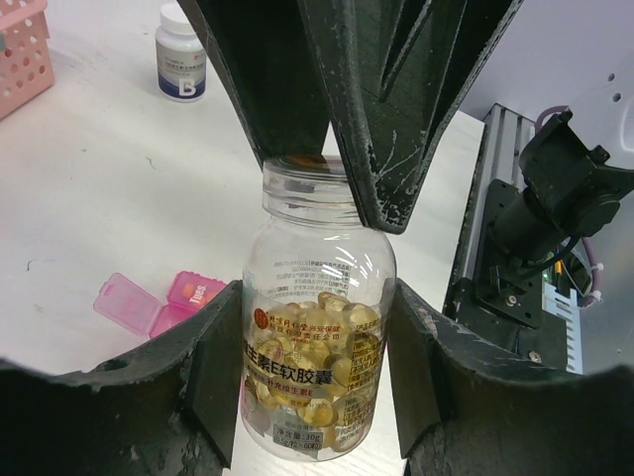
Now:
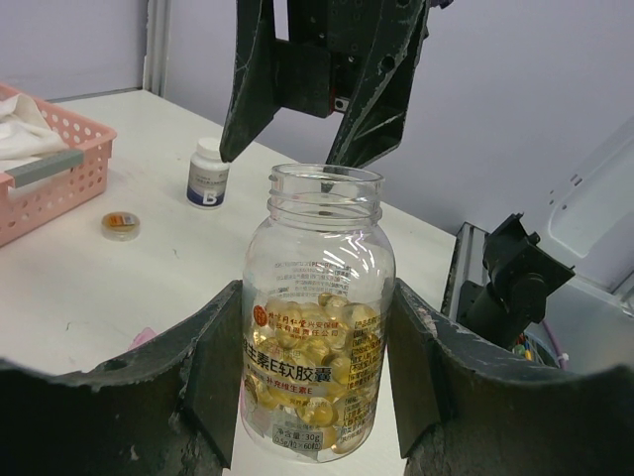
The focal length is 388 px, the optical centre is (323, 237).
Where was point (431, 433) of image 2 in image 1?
on the gripper
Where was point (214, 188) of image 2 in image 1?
[190, 75]
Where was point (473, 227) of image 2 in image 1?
[504, 109]
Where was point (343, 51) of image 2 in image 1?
out of view
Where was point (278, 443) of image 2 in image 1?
moved
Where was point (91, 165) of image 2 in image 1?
[23, 49]
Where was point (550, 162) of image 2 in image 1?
[618, 22]
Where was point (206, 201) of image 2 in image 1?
[183, 92]
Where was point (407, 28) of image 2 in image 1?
out of view
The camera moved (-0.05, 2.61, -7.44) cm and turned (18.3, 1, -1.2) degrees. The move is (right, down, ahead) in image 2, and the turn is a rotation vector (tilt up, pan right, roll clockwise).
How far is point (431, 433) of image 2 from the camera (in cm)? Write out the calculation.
Same point in image 1: it moves with the camera, so can't triangulate
Depth ≈ 8.3 cm
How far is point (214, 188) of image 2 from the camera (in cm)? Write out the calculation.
Same point in image 1: (190, 75)
Lens distortion: small
Without the rotation = (190, 75) rotated by (-18.3, -1, 1.2) degrees = (195, 204)
Shift in x = 195 - 214 = -19 px
Pixels from centre = 195 - 323 = -128 px
Depth = (focal length · move right - pixels from centre · move ahead) / shift = (388 · (-0.05) - (-128) · (-7.44)) / (-19) = (-19.4 - 952.32) / (-19) = -971.72 / (-19) = 51.1 cm
